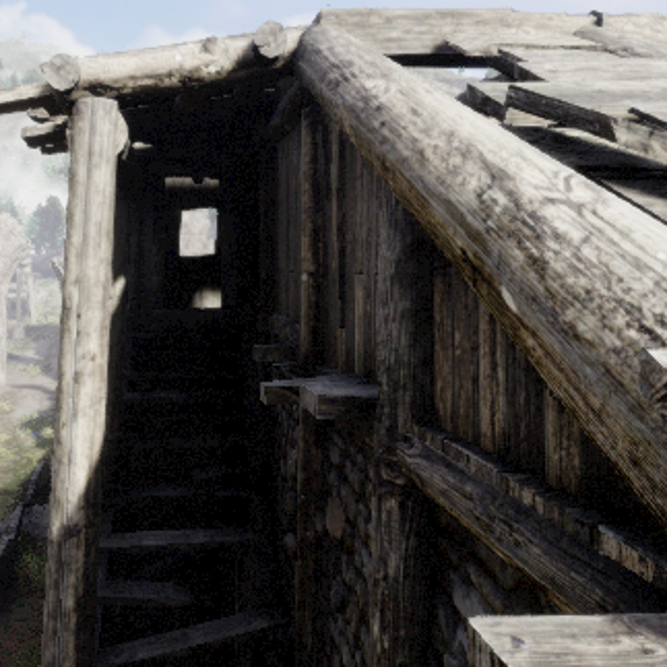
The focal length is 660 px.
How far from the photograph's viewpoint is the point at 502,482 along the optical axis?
8.40ft

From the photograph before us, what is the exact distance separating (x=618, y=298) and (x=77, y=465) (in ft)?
16.0

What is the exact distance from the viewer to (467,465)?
2830 millimetres

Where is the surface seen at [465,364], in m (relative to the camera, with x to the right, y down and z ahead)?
(0.56, 0.11, 3.07)

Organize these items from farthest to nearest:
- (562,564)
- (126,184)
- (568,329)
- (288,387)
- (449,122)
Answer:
(126,184)
(288,387)
(449,122)
(562,564)
(568,329)

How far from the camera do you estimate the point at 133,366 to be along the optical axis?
10045mm

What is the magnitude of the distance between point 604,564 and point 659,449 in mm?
530

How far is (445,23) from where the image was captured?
5861 mm

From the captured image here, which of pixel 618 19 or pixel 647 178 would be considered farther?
pixel 618 19

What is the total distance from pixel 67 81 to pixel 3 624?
14828mm

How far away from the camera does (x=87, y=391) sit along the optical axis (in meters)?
5.59

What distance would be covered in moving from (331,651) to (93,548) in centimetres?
210

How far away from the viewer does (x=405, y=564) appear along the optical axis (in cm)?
351

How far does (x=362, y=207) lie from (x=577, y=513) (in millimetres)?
2823

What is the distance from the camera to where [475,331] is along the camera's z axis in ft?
9.75

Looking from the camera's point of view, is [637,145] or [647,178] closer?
[637,145]

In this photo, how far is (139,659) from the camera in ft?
22.6

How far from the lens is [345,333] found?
16.5 feet

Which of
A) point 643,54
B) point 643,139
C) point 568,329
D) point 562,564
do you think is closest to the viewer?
point 568,329

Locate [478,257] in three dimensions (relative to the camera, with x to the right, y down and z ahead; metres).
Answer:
(0.52, -0.30, 2.52)

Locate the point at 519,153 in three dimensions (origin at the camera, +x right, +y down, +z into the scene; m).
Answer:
(0.73, -0.74, 2.68)

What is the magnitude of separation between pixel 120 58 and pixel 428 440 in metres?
4.33
